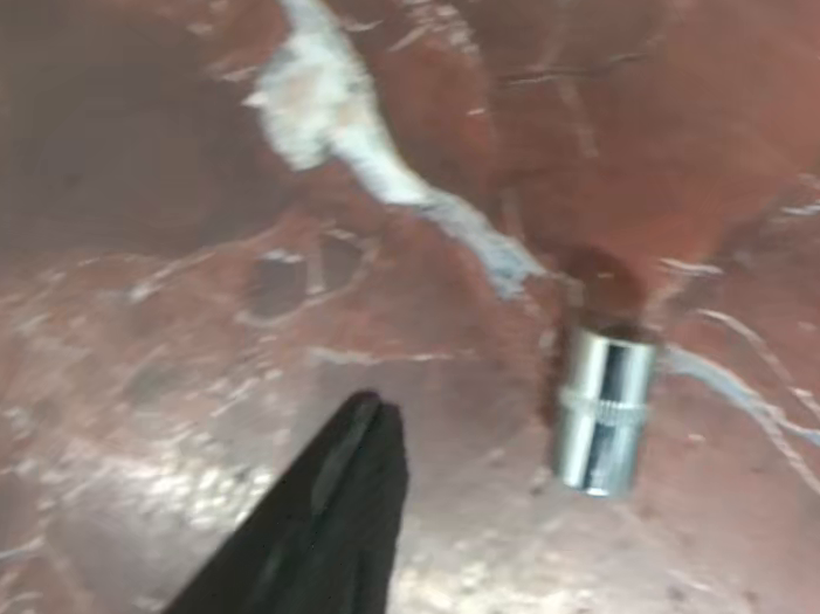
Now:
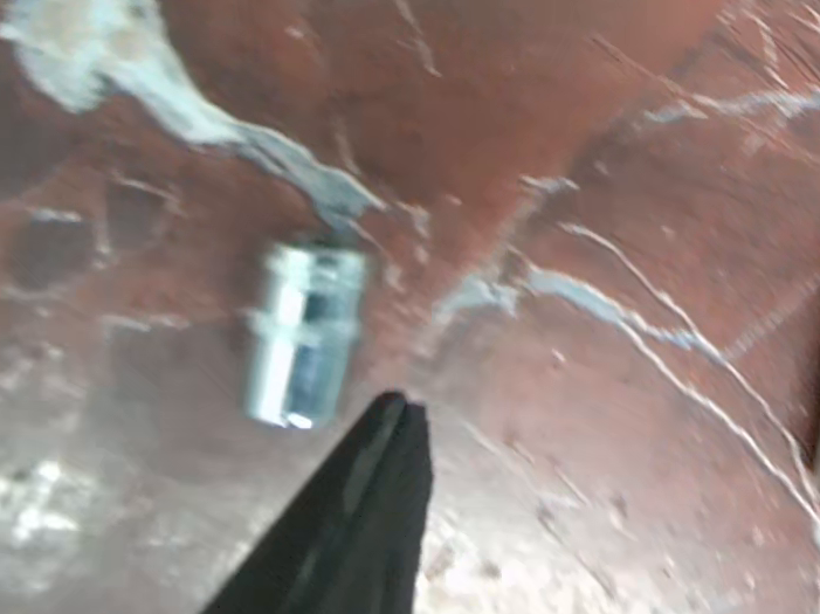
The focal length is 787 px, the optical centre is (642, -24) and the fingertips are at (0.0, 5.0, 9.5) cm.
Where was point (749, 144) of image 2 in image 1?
out of view
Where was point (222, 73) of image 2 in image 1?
[417, 144]
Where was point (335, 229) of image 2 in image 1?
[500, 291]
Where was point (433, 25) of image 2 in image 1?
[593, 110]
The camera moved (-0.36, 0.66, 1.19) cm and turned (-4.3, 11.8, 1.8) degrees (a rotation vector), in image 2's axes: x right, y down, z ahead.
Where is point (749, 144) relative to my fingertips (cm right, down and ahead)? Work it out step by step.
In image 1: out of view, so can't triangulate
Depth by eye ≈ 17.4 cm
Right of the camera ≈ 2.4 cm
Down from the camera ≈ 3.5 cm
From the fingertips = (right, down, depth) − fingertips = (2.4, 3.5, 17.4) − (0.0, 5.0, 9.5) = (2.4, -1.5, 7.9) cm
Would closing now pinch that exact spot? no
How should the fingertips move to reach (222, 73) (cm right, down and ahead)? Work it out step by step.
In image 1: (417, 144)
Lens distortion: small, but non-square pixels can throw off triangulation
Depth by eye ≈ 13.8 cm
Right of the camera = (x − centre x) × depth / focal length = (222 − 642) × 13.8 / 787 = -7.4 cm
Down from the camera = (y − centre y) × depth / focal length = (73 − (-24)) × 13.8 / 787 = 1.7 cm
From the fingertips = (right, down, depth) − fingertips = (-7.4, 1.7, 13.8) − (0.0, 5.0, 9.5) = (-7.4, -3.3, 4.3) cm
Would closing now pinch that exact spot? no
